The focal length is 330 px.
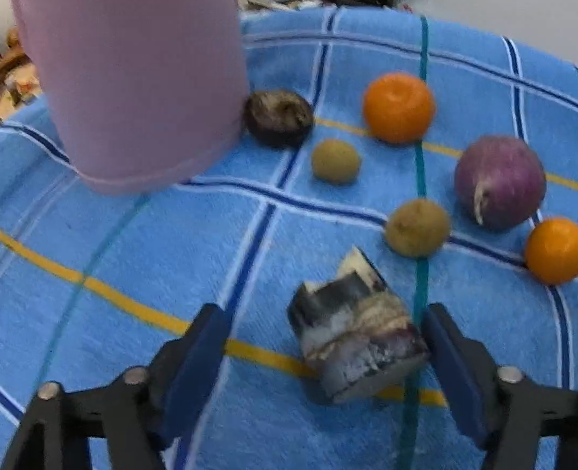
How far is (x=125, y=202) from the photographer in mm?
176

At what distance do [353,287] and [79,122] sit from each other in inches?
6.36

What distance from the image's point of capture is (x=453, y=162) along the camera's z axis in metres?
0.187

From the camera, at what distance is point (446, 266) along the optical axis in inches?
5.52

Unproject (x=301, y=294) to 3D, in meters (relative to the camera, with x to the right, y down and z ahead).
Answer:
(0.004, 0.019, 0.107)

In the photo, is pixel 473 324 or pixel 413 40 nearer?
pixel 473 324

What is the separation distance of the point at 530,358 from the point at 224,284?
0.458ft

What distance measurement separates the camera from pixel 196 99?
162 millimetres

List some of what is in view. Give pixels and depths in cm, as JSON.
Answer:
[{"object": "purple round vegetable", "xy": [499, 182], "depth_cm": 12.9}, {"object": "dark round fruit", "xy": [279, 118], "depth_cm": 18.4}, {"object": "tall pink cylinder", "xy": [133, 18], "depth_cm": 11.3}, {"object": "blue checked towel", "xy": [63, 340], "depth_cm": 12.2}]

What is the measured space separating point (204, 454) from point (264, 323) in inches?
2.26

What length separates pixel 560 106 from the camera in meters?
0.184

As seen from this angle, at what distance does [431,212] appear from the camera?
0.439 ft

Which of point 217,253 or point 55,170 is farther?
point 55,170

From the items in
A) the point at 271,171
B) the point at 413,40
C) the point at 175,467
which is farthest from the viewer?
the point at 413,40

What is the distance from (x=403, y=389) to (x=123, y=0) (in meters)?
0.199

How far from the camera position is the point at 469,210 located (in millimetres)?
149

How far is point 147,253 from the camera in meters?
0.151

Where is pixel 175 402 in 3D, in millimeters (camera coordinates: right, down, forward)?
(-29, 42, 72)
